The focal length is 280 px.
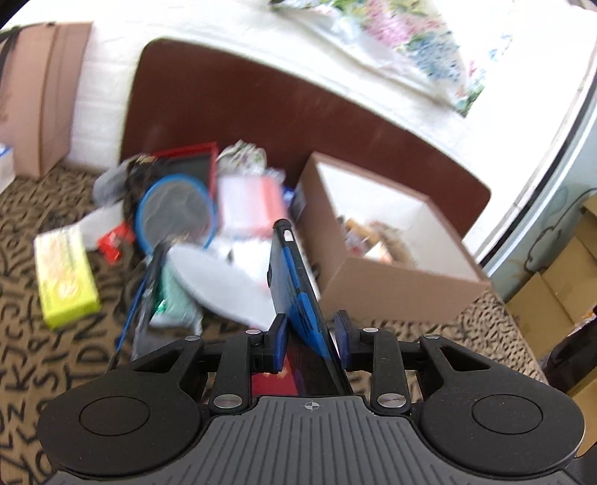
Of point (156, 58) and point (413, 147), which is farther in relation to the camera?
point (413, 147)

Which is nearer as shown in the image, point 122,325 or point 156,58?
point 122,325

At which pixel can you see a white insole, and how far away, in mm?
(220, 287), 275 mm

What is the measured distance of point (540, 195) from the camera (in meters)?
0.73

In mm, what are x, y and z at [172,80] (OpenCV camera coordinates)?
(-221, -280, 346)

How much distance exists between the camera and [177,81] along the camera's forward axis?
0.35 meters

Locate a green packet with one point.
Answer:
(175, 302)

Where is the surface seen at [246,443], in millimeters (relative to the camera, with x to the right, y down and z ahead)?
(-13, 38, 46)

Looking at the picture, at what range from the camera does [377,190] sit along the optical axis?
55.4 cm

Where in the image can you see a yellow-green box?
(65, 276)

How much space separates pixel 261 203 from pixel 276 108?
0.609ft

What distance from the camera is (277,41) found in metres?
0.36

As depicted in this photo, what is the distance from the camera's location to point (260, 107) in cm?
41.3

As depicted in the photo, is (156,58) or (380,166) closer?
(156,58)

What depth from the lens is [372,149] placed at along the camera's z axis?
0.50 metres

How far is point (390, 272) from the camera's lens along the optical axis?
32.3 cm

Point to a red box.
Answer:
(275, 376)

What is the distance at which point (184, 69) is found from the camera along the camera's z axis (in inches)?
13.39

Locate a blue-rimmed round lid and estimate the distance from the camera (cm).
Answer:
(175, 213), 28.2 cm

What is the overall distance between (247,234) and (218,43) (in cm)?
32.3

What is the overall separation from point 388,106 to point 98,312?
1.878 feet

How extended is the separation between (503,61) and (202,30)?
652 millimetres

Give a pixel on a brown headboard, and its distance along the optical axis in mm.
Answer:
(261,112), 419 mm
